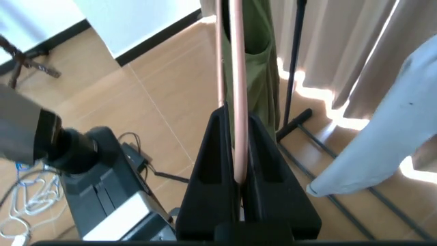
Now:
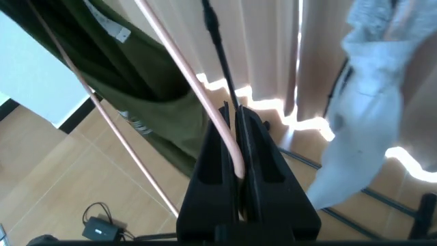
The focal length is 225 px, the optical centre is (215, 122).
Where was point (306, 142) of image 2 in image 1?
[344, 141]
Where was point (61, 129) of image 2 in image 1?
[116, 60]
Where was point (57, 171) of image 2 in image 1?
[105, 96]
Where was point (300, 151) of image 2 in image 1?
[335, 147]
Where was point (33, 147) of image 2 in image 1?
[90, 69]
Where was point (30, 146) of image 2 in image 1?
[88, 67]
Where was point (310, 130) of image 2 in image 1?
[353, 130]
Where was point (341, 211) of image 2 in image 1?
[356, 214]
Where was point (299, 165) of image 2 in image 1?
[328, 160]
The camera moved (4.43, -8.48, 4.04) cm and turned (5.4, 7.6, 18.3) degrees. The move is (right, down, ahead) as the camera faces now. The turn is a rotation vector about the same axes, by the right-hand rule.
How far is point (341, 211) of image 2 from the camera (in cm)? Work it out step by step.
In image 1: (356, 214)
Lens distortion: small
Corrected for the turn = (356, 214) rotated by (-5.4, -7.6, -18.3) degrees = (345, 188)
Disparity in y = 188 - 211 = -23 px
Pixels from centre = 188 - 122 = 66 px
Depth = (focal length × move down - pixels from centre × move ahead) / disparity = (225 × (-8.48) - 66 × 4.04) / (-23) = (-1908 - 266.64) / (-23) = -2174.64 / (-23) = 94.5 cm
